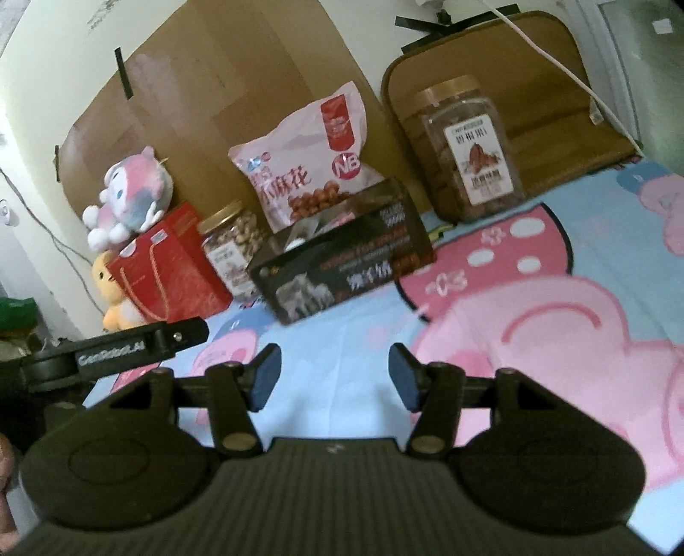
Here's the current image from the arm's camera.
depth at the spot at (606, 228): 21.7 cm
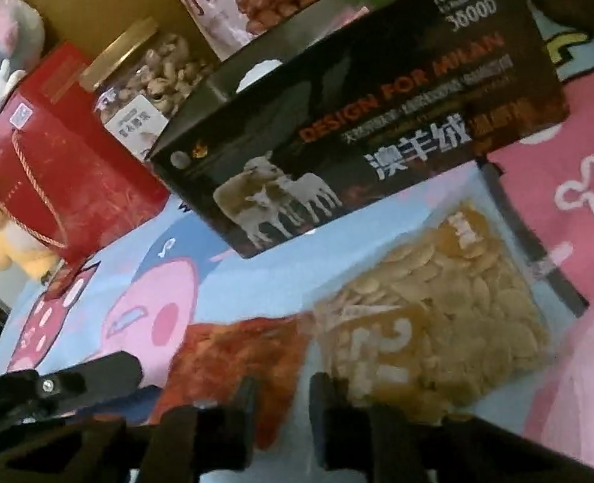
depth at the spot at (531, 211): 15.3 cm
